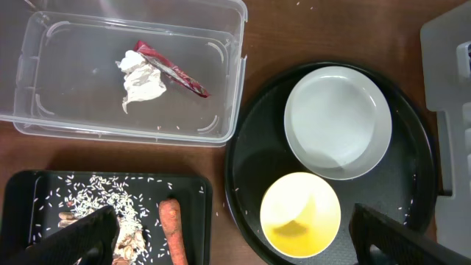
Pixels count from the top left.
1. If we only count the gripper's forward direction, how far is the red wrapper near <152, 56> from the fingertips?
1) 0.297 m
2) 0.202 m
1)
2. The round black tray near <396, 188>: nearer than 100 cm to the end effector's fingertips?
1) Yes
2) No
1)
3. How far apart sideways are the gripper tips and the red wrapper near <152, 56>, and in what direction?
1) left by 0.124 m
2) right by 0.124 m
1)
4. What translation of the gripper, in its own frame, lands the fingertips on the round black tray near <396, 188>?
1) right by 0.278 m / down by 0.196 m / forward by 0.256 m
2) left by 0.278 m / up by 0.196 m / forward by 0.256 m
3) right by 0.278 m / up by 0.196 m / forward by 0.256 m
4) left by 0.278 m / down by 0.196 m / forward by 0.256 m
1)
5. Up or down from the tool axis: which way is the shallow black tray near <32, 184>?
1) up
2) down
2)
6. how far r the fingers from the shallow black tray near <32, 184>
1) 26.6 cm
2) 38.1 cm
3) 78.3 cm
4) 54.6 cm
2)
